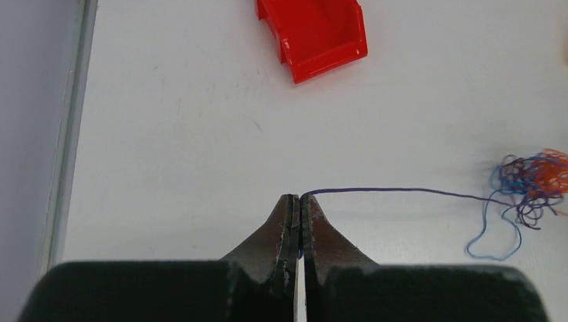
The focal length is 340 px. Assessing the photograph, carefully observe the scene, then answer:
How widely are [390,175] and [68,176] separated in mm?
473

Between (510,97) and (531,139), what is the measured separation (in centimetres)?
7.4

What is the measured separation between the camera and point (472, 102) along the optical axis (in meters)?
0.496

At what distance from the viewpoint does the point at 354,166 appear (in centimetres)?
47.9

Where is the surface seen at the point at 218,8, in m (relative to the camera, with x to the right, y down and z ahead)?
(-0.111, -0.257, 0.569)

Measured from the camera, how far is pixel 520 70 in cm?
50.7

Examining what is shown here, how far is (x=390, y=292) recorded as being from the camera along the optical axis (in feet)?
0.099

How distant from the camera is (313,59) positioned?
0.478 m

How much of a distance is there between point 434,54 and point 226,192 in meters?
0.393

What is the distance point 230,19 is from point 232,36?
0.034 meters

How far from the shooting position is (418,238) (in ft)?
1.459

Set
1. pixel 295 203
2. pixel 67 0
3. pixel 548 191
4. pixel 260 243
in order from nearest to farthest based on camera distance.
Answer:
pixel 260 243 → pixel 295 203 → pixel 548 191 → pixel 67 0

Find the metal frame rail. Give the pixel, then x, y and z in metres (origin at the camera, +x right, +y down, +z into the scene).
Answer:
[71, 118], at (-0.330, -0.067, 0.537)

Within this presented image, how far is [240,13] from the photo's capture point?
1.851 feet

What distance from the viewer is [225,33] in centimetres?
55.5

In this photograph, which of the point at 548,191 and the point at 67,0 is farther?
the point at 67,0

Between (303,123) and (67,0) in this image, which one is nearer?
(303,123)

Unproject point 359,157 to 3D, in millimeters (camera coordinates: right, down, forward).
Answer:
(110, -5, 482)
